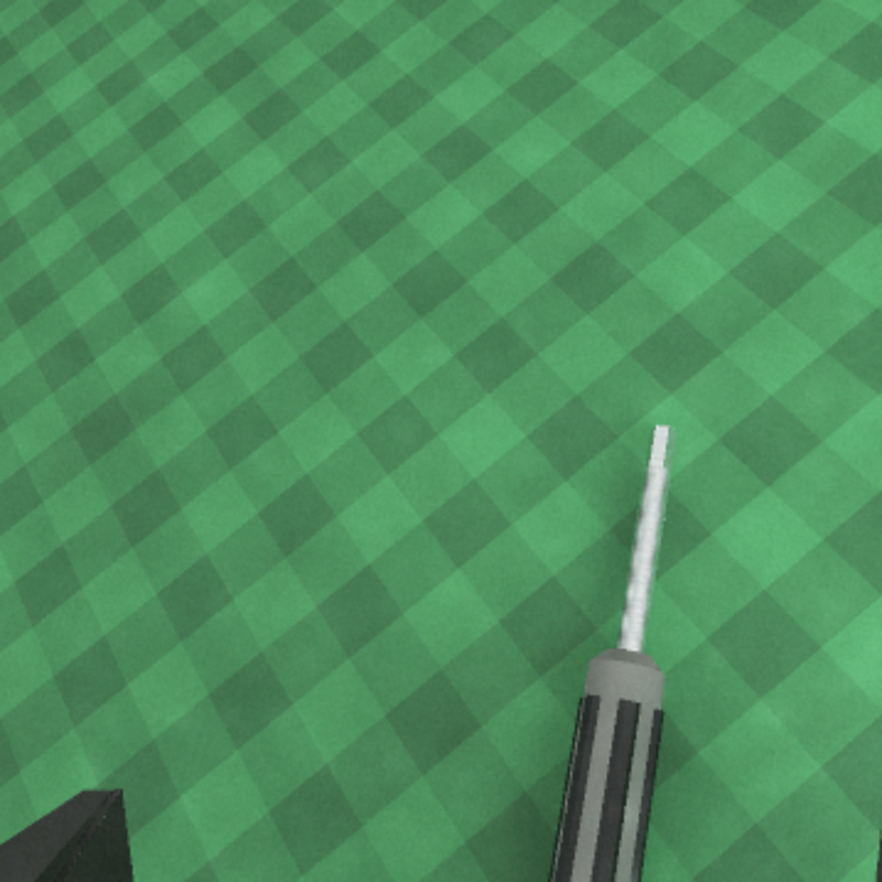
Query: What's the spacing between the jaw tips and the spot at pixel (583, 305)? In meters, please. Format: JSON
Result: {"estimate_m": 0.139}
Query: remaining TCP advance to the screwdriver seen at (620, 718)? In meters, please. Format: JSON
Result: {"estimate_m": 0.043}
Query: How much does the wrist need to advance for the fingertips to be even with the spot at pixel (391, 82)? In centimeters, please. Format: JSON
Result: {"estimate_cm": 19.7}
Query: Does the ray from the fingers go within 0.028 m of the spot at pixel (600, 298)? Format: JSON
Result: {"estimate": false}
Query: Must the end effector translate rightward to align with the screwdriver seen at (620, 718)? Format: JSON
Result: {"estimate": true}
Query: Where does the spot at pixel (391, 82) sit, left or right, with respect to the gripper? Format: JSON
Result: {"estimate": "left"}
